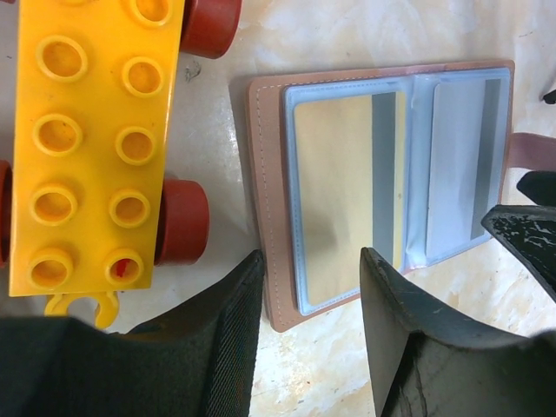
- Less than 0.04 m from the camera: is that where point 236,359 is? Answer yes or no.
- no
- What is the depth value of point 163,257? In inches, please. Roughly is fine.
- 4 in
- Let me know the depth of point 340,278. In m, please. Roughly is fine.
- 0.17 m
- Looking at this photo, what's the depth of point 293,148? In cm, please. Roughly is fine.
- 14 cm
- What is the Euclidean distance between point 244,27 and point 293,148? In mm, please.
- 45 mm
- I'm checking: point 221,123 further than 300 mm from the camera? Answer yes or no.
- no
